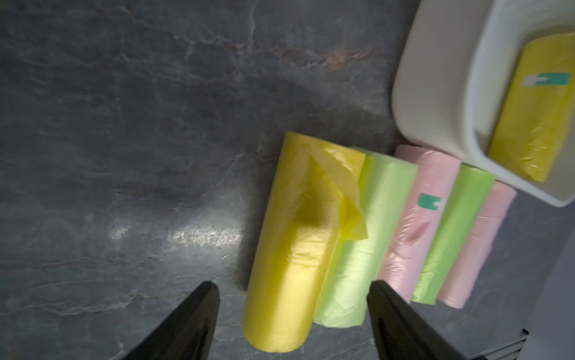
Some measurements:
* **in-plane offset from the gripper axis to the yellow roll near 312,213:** right: 13 mm and up: 21 mm
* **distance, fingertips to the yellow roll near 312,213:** 39 mm
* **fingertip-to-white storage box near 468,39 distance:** 157 mm
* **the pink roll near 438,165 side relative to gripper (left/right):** right
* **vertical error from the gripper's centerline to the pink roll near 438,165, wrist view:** up: 27 mm
